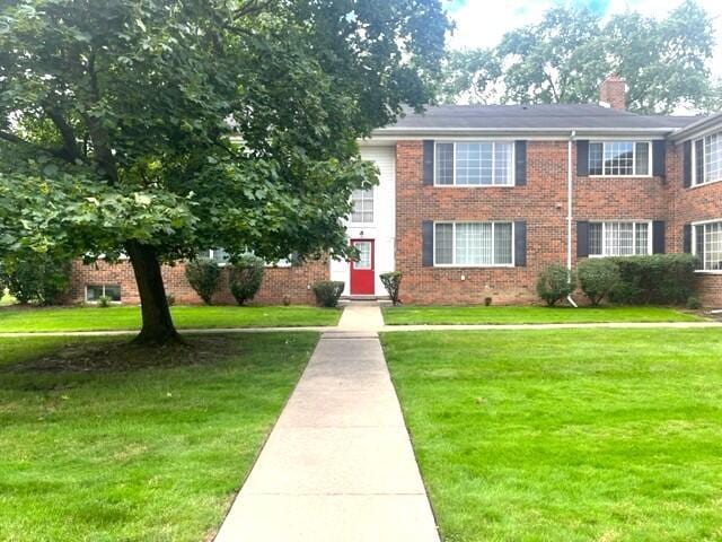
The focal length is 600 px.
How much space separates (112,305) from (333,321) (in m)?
8.96

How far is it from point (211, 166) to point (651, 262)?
48.2 ft

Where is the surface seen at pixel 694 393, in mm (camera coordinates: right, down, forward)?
(3835, 1408, 6914)

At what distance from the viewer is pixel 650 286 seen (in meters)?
18.5

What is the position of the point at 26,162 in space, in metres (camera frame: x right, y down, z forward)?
(-4.33, -1.41, 7.78)

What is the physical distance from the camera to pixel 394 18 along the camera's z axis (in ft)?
33.3

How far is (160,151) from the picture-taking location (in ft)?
25.9

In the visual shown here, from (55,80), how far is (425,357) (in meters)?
6.45

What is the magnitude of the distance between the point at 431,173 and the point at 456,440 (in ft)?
48.6

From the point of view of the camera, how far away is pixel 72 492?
4.09 meters

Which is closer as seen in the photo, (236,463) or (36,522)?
(36,522)

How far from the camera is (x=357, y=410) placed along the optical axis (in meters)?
6.32

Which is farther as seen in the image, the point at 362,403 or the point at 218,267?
the point at 218,267

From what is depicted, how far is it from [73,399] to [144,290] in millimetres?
3759

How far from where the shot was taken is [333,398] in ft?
22.6

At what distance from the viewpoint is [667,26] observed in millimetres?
34906

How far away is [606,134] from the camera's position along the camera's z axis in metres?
19.1

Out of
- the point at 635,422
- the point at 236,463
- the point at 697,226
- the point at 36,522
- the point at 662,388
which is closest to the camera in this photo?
the point at 36,522

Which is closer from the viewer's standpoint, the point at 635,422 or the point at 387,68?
the point at 635,422

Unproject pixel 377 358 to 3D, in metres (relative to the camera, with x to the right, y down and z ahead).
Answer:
(0.26, 1.40, 9.65)

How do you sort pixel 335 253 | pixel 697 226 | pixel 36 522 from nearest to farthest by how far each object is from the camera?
pixel 36 522 → pixel 335 253 → pixel 697 226

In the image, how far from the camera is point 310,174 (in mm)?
8648

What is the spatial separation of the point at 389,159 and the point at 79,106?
1334 centimetres
